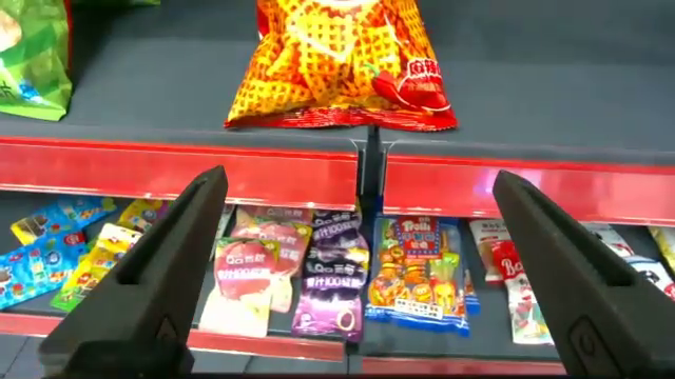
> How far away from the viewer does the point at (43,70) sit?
24.9 centimetres
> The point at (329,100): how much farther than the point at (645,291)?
15.0 centimetres
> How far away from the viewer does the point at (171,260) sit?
8.1 centimetres
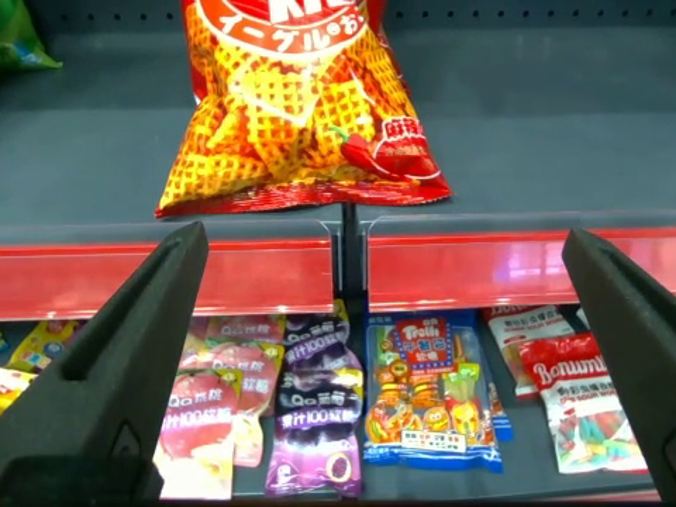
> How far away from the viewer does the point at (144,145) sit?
31.1 centimetres
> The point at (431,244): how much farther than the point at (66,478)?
17.7 centimetres
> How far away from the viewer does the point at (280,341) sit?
68.4 centimetres
